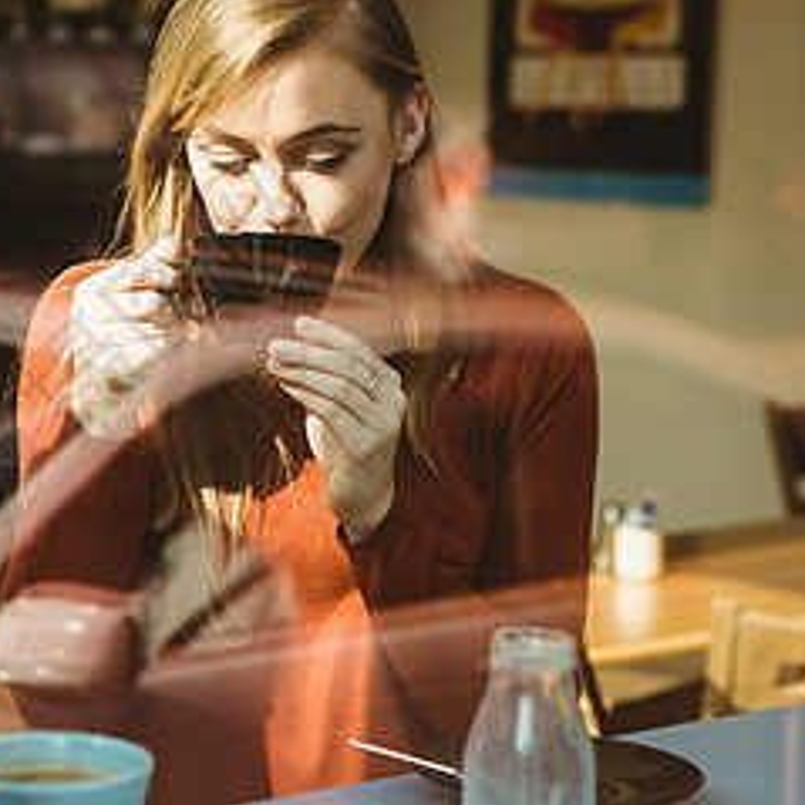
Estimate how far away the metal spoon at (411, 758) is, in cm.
136.8
